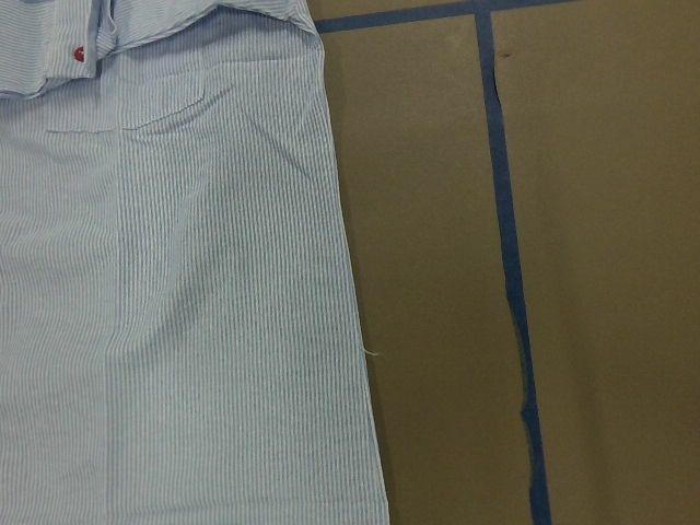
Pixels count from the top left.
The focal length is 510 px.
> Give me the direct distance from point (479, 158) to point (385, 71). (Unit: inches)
3.3in.
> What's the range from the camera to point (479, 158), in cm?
31.1cm.
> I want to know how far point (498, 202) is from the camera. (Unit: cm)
30.5cm.
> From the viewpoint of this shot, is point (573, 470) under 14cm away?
No.
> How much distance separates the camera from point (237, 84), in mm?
337mm.
